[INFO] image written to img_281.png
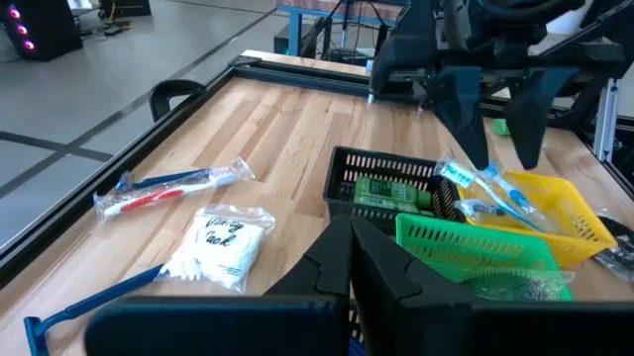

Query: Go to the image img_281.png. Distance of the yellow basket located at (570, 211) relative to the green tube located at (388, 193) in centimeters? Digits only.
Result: 22.4
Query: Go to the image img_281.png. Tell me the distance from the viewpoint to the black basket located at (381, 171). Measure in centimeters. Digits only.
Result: 44.0
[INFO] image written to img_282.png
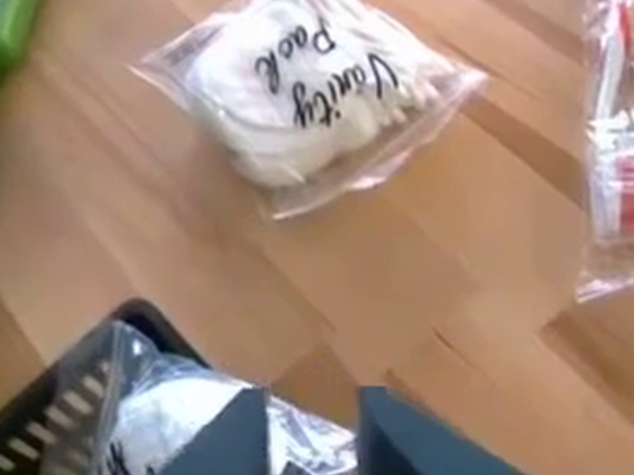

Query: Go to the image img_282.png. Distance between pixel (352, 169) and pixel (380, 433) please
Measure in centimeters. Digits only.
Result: 19.5
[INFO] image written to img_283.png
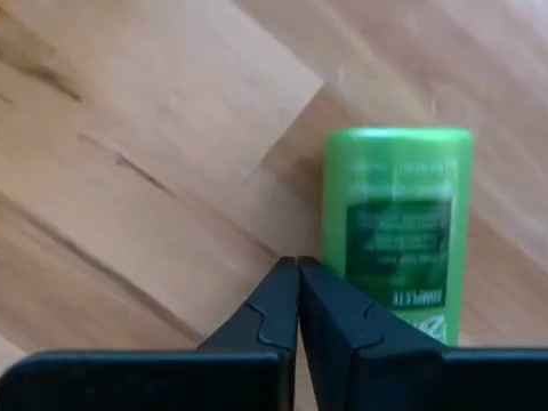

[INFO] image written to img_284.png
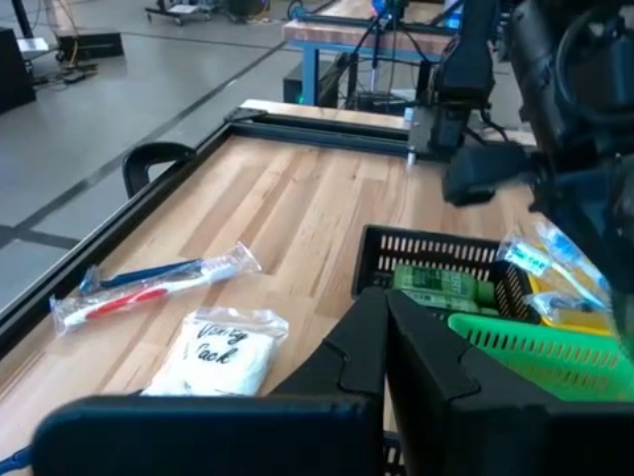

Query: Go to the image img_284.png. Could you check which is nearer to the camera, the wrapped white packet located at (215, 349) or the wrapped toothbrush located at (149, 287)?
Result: wrapped white packet
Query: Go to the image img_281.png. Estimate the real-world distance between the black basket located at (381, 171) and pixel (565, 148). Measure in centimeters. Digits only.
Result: 41.0
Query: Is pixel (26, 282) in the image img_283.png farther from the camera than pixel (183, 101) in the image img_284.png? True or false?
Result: false
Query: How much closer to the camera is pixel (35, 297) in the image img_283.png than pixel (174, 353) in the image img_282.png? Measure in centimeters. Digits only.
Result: 9.2
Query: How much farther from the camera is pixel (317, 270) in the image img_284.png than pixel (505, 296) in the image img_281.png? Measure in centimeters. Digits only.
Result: 16.7
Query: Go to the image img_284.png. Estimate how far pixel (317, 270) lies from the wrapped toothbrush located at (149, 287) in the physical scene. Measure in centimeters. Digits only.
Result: 16.8
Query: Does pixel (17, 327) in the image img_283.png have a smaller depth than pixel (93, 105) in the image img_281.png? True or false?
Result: true
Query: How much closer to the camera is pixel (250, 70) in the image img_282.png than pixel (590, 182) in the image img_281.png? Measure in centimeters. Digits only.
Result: 22.8
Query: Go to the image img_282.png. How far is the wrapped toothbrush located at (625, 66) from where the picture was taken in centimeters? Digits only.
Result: 27.8
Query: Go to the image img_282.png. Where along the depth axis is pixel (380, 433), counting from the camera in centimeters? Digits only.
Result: 8.8
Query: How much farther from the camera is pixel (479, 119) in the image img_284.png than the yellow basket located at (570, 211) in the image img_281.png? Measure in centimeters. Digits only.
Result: 33.5
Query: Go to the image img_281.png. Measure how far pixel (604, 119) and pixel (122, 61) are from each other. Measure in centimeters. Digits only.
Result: 346.2
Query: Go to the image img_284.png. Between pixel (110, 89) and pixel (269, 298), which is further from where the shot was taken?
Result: pixel (110, 89)
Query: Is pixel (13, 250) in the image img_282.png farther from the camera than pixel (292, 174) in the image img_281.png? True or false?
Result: false
